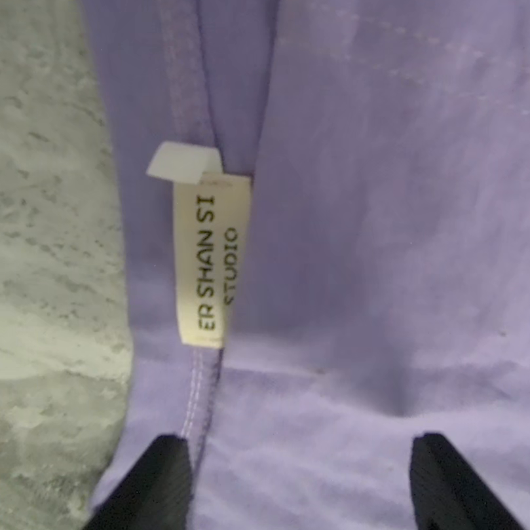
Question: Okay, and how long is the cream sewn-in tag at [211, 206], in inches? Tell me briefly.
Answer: Looks like 1.6in.

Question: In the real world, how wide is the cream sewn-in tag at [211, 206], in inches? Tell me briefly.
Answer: 0.6in wide.

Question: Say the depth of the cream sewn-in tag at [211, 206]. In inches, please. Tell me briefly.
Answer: Maybe 3.8in.

